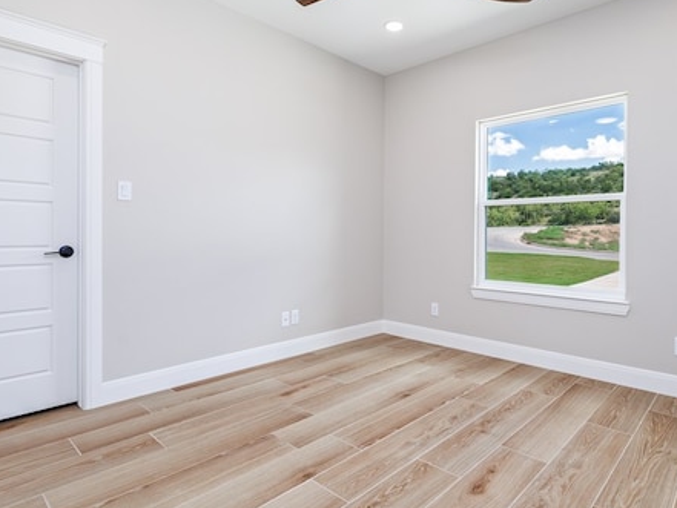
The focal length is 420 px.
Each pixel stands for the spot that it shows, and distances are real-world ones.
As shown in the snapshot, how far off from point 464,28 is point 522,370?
281cm

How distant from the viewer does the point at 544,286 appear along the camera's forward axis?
3.42m

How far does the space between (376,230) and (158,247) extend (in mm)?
2220

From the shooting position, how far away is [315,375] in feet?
10.8

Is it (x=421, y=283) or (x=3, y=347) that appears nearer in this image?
(x=3, y=347)

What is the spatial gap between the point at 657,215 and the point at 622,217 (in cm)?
22

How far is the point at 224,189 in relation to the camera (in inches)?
130

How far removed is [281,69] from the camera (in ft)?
11.8

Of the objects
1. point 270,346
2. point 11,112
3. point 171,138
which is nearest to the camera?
point 11,112

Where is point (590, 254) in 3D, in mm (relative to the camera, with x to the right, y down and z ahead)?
(1961, -3, 3115)

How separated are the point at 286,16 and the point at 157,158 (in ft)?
4.98

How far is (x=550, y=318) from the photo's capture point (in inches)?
129

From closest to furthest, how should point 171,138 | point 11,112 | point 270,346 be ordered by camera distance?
point 11,112, point 171,138, point 270,346

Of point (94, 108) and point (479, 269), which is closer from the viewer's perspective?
point (94, 108)

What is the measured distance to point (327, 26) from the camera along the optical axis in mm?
3435

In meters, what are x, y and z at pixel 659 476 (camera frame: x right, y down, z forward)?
(1.44, 0.99, 1.82)

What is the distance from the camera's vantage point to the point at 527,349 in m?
3.41

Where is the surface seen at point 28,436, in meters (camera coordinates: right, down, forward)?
(-1.60, 0.95, 2.43)

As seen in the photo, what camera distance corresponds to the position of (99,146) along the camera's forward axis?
2715mm

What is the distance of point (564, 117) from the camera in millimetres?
3219

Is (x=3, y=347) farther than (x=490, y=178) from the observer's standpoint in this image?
No

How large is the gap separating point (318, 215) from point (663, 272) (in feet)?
9.01

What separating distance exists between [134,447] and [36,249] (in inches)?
50.4
